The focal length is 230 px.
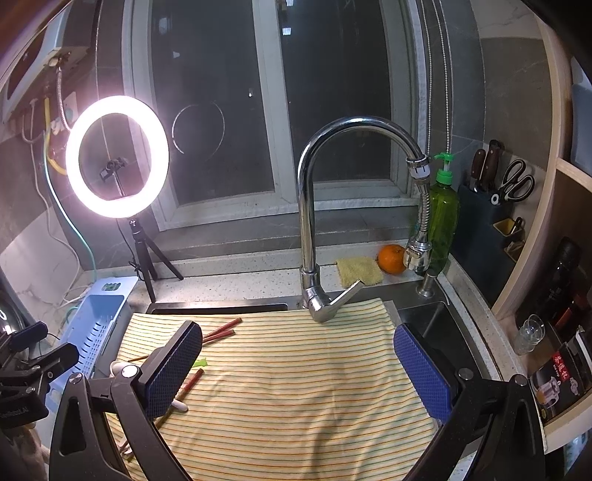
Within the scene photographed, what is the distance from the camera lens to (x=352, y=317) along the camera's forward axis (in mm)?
380

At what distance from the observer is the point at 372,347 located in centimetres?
32.3

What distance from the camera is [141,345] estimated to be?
349mm

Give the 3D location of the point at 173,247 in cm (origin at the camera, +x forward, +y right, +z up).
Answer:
(54.3, -32.8, 2.6)

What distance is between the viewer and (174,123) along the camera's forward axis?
1.529 ft

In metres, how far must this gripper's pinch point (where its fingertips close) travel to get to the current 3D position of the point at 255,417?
0.22

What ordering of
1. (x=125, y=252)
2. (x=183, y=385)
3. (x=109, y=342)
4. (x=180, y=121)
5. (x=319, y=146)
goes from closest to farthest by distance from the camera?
(x=319, y=146), (x=183, y=385), (x=109, y=342), (x=180, y=121), (x=125, y=252)

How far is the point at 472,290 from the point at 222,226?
2.089ft

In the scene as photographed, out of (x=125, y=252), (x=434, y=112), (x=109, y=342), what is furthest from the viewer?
(x=125, y=252)

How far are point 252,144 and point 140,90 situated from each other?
0.37 meters

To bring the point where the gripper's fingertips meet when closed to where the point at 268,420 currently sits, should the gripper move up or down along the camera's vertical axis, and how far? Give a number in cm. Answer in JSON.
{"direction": "down", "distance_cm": 18.1}

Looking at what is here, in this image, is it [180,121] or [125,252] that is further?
[125,252]

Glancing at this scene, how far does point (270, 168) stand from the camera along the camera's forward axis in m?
0.57

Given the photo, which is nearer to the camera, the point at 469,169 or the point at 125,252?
the point at 469,169

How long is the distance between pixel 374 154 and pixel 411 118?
0.527 feet

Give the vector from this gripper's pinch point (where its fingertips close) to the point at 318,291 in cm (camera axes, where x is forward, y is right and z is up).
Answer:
(26.4, 3.5, -2.2)

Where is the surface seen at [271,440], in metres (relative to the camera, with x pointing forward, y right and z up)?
(0.221, -0.033, -0.234)

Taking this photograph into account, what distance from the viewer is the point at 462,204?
43.8 centimetres

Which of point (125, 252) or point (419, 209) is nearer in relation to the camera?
point (419, 209)

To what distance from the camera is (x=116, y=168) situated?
37.7 cm

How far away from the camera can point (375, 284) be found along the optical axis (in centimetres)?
48.6

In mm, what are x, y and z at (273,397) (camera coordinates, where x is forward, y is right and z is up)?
(274, -33, -196)

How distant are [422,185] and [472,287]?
279mm

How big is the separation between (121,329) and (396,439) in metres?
0.53

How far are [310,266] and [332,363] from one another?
0.16 meters

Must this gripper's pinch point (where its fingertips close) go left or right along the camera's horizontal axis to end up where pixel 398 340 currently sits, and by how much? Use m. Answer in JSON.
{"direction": "right", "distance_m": 0.048}

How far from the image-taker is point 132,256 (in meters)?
0.54
